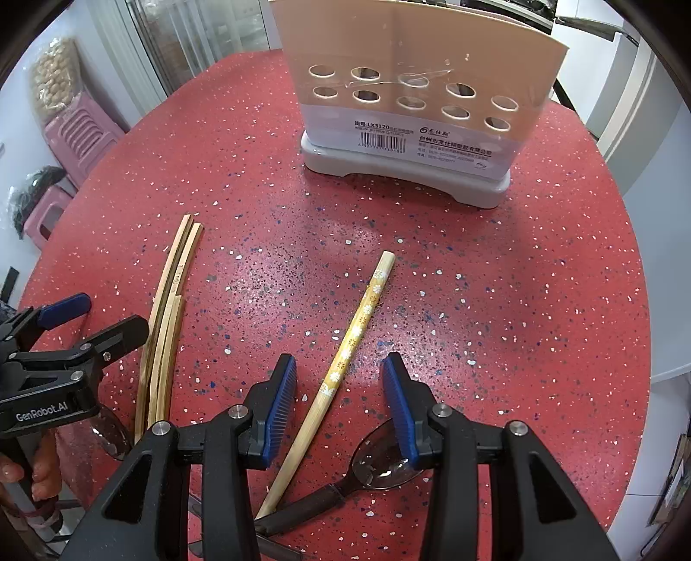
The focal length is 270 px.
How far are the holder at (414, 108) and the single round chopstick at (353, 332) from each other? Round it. ~0.12 m
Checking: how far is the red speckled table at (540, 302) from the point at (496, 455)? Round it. ~0.11 m
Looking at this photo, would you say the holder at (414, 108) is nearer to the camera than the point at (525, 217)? Yes
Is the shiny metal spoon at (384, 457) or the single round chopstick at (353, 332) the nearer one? The shiny metal spoon
